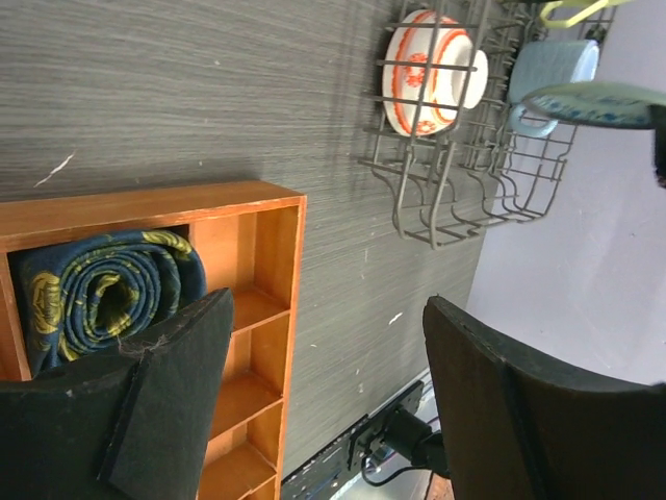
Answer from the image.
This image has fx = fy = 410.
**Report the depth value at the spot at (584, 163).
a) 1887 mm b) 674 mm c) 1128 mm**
b

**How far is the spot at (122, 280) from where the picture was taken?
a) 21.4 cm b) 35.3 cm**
a

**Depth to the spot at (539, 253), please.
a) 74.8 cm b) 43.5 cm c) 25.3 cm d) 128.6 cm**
a

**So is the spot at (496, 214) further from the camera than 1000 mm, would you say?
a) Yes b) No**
b

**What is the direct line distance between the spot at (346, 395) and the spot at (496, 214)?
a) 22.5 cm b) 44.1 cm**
b

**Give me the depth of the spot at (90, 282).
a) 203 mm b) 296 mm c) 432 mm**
a

